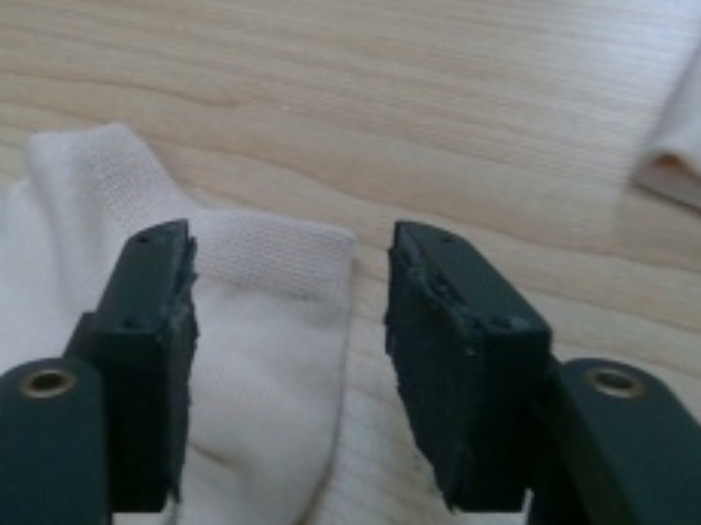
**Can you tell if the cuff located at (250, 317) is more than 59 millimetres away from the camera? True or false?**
True.

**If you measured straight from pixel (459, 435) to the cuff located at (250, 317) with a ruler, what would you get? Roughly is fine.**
Roughly 69 millimetres.

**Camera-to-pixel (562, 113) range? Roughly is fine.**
Roughly 165 millimetres.

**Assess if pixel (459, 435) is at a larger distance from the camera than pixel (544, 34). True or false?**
False.

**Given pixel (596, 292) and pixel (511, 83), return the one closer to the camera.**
Pixel (596, 292).

